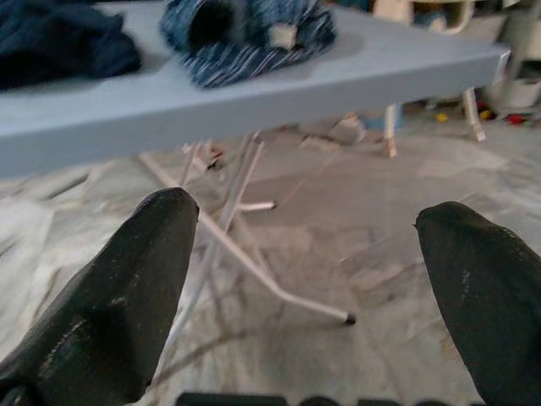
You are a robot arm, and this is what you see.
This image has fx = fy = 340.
Question: Under 200 cm from the camera, the point at column 350, row 326? (yes/no)
Answer: Yes.

Question: Under 20 cm from the camera, the point at column 29, row 128? (yes/no)
Answer: No.

Question: Under 130 cm from the camera, the point at column 281, row 375? (yes/no)
Answer: Yes.

Question: Under 70 cm from the camera, the point at column 33, row 293? (yes/no)
Answer: No.

Question: Under 20 cm from the camera, the point at column 490, row 66? (yes/no)
Answer: No.

